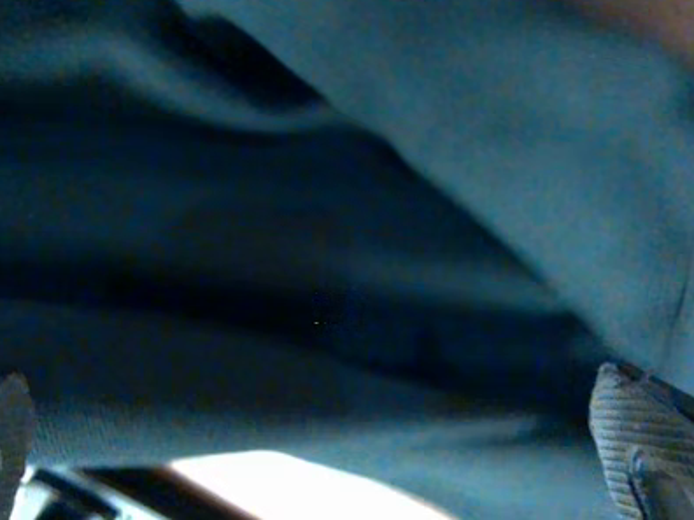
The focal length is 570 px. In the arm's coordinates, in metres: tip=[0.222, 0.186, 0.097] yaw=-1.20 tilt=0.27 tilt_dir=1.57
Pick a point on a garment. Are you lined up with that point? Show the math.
Garment: pixel (34, 149)
Where the gripper would land: (388, 202)
Error right in the picture ≈ -0.119 m
Error up in the picture ≈ 0.016 m
Picture right, in the arm's axes = (cos(yaw), sin(yaw)) = (cos(-1.20), sin(-1.20)) = (0.362, -0.932)
Picture up, in the arm's axes = (-sin(yaw), cos(yaw)) = (0.932, 0.362)
Move = error right × picture right + error up × picture up = -0.119 × (0.362, -0.932) + 0.016 × (0.932, 0.362) = (-0.028, 0.117) m
New position = tip + move = (0.222, 0.186) + (-0.028, 0.117) = (0.194, 0.303) m
Distance to move = √((-0.028)² + 0.117²) = 0.120 m
Lined up (within 0.02 m)? 0.120 ≥ 0.02, so no
